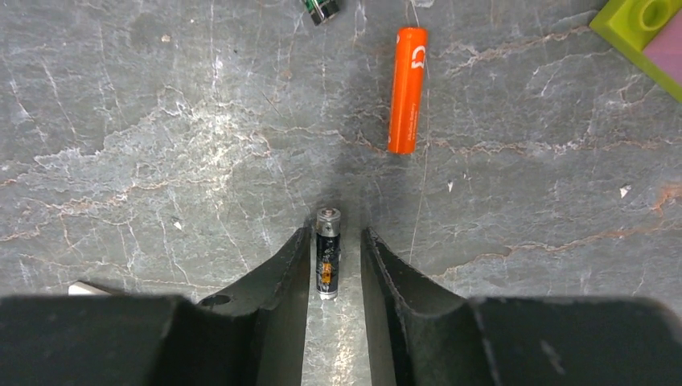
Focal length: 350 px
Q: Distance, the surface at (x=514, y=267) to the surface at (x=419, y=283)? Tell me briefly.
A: I get 9 cm.
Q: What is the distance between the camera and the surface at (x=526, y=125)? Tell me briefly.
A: It's roughly 13 cm from the lens.
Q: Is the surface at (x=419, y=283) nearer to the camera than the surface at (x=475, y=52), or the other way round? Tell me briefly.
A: The surface at (x=419, y=283), it seems.
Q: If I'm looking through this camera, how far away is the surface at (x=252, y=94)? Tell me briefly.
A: I'd say 13 cm.
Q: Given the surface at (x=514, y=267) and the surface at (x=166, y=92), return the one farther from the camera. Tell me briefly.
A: The more distant is the surface at (x=514, y=267).
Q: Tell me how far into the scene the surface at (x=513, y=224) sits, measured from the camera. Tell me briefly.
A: That's 15 cm.
